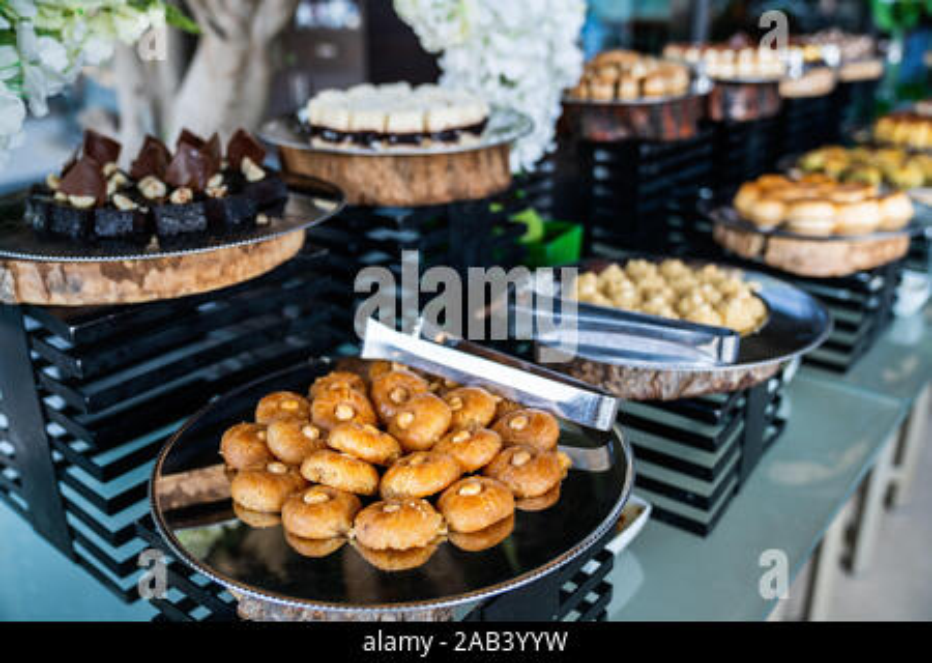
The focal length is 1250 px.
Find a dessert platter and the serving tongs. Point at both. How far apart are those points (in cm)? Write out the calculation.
Dessert platter: pixel (390, 483), depth ≈ 87.9 cm
Serving tongs: pixel (500, 380), depth ≈ 101.7 cm
Gap across the image ≈ 10.5 cm
Depth gap = 101.7 - 87.9 = 13.8 cm
Distance = √(gap across the image² + depth gap²) = √(10.5² + 13.8²) = 17.3 cm
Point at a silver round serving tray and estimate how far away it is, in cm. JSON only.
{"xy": [348, 568], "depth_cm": 82.7}
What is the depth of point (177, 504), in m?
0.89
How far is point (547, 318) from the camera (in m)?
1.19
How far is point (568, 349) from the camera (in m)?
1.16
